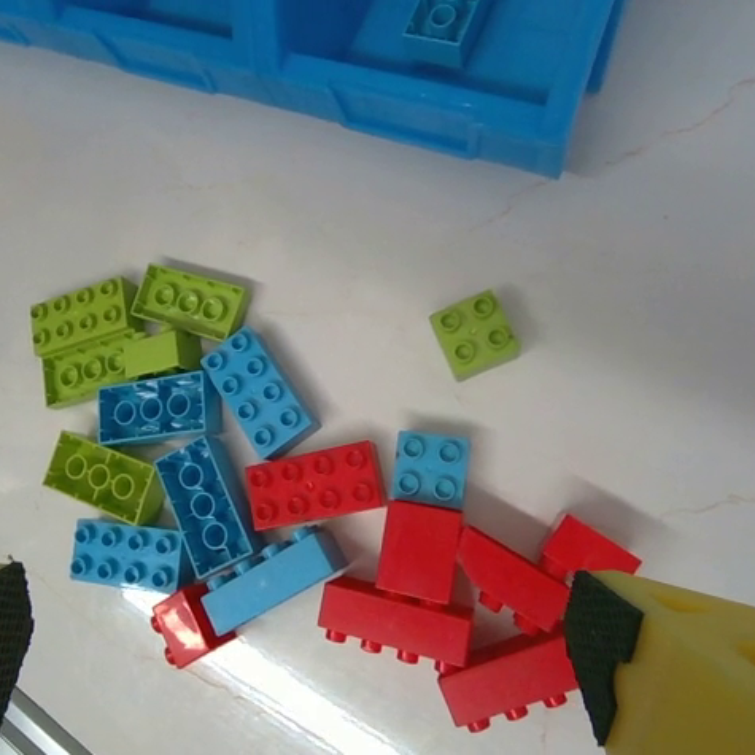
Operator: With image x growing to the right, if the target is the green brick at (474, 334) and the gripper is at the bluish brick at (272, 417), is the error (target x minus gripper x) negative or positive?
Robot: positive
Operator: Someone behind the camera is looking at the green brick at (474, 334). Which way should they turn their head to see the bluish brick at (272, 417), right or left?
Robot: left
